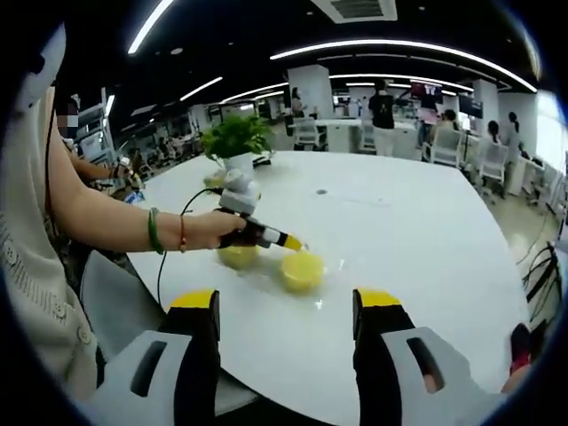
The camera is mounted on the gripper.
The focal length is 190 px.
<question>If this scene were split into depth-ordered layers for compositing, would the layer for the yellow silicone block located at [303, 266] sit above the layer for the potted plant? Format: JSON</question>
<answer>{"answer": "yes"}</answer>
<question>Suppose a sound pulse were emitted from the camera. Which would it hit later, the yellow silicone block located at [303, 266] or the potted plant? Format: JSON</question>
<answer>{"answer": "the potted plant"}</answer>
